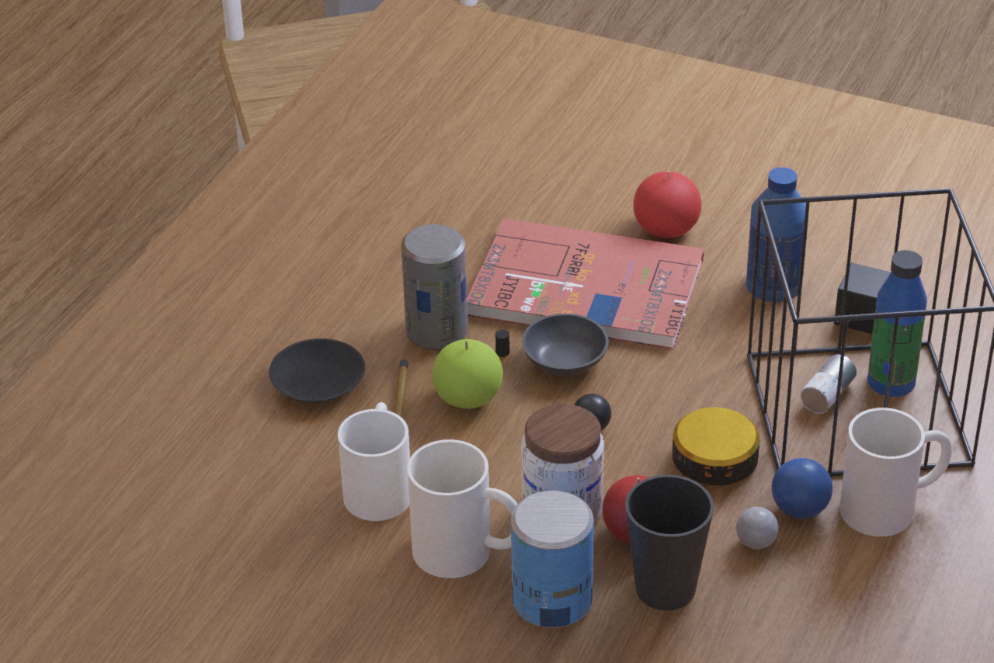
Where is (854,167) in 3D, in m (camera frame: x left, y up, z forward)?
(-0.416, 0.191, 2.548)

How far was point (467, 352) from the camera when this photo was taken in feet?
7.222

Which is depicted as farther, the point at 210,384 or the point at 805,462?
the point at 210,384

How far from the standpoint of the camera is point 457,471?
2.062 meters

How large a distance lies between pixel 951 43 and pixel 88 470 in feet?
8.336

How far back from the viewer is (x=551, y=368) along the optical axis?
7.353 ft

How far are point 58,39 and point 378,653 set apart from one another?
2.604 meters

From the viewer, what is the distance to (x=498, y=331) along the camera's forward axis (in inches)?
90.18

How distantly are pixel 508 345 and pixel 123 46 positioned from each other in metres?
2.213

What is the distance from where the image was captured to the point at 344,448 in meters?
2.069

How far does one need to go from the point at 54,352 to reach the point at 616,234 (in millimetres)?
631

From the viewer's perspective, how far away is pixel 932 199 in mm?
2497

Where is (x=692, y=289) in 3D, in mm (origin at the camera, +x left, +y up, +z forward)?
(-212, 45, 2376)

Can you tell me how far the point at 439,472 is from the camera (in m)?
2.062

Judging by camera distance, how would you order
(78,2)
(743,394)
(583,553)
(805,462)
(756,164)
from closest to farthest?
1. (583,553)
2. (805,462)
3. (743,394)
4. (756,164)
5. (78,2)

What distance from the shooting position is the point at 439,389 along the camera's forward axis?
87.07 inches

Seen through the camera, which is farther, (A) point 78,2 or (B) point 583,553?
(A) point 78,2
